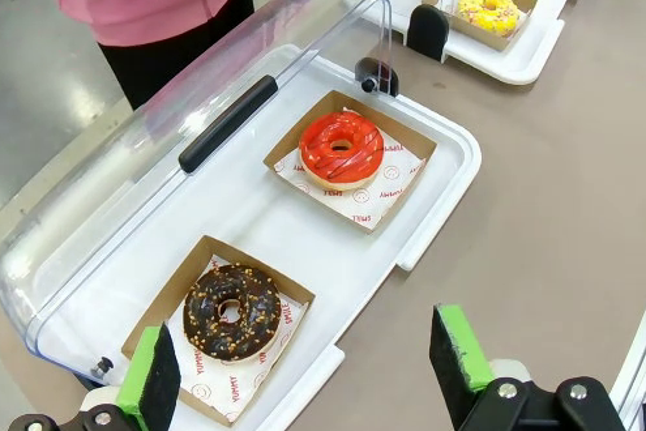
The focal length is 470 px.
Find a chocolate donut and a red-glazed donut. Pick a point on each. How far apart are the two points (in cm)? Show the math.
Chocolate donut: pixel (234, 341), depth ≈ 39.8 cm
Red-glazed donut: pixel (341, 145), depth ≈ 51.3 cm
Offset across the image ≈ 20.8 cm
Depth offset = 51.3 - 39.8 = 11.5 cm
Total distance = √(offset across the image² + depth offset²) = √(20.8² + 11.5²) = 23.8 cm
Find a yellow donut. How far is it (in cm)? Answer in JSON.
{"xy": [487, 8], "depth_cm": 61.2}
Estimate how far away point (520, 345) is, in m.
0.405
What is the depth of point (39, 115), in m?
1.933
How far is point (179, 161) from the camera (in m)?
0.309
